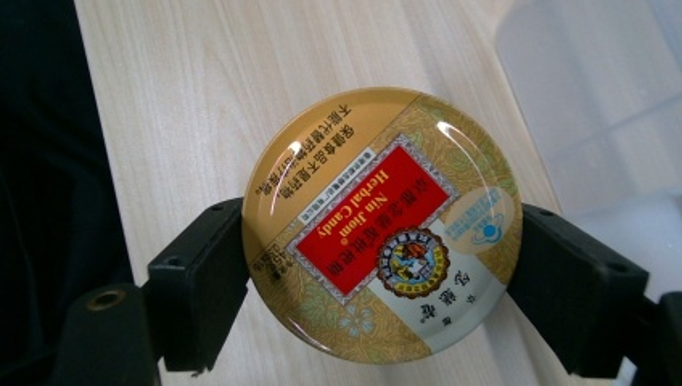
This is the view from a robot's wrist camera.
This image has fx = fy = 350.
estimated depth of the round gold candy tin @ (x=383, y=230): 83 millimeters
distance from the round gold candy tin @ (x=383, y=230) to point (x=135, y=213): 162 millimeters
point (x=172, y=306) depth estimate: 66 millimeters
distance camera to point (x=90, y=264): 251 millimeters
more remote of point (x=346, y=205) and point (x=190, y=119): point (x=190, y=119)
